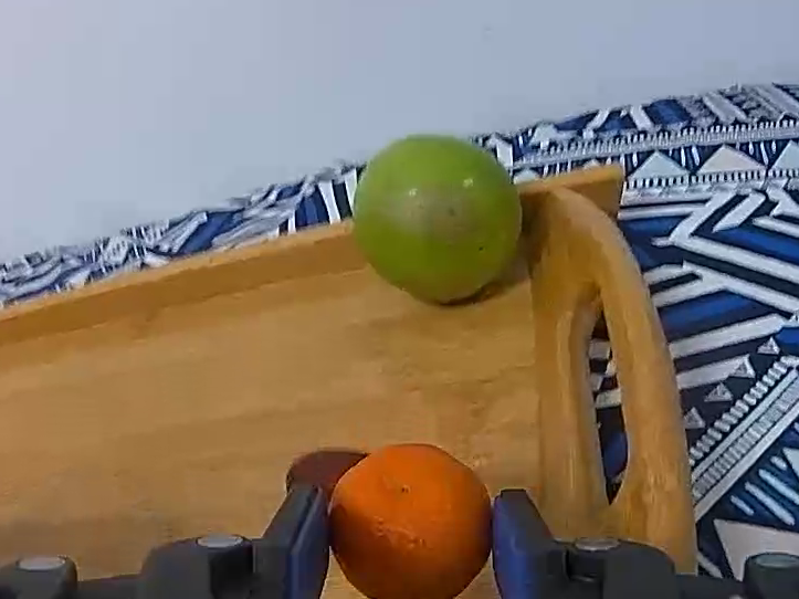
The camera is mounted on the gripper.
If the wooden tray near <97, 426> slid sideways at a constant speed, which way, right or left, would get it out of the photo sooner? Left
Suppose someone pokes the wooden tray near <97, 426> so it slides left in the picture; does it go away from the centre or toward the centre of the frame? Away from the centre
